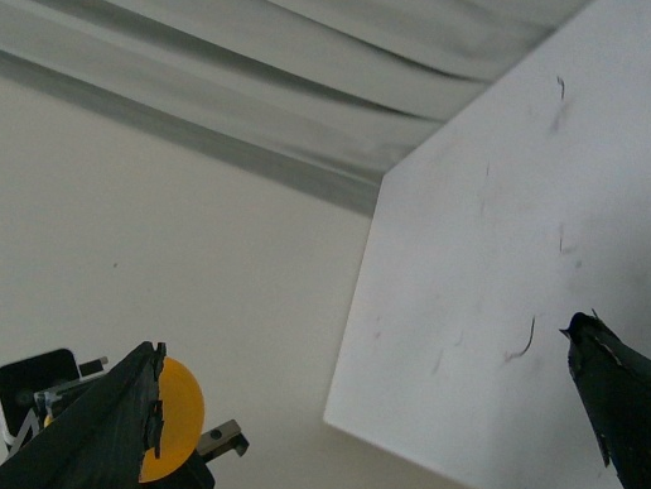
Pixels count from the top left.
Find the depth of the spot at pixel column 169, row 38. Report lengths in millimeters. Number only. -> 637
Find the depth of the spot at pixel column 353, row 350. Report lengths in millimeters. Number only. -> 862
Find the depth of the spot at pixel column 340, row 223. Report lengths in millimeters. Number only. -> 986
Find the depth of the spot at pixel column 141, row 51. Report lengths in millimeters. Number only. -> 674
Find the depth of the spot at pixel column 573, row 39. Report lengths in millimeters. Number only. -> 529
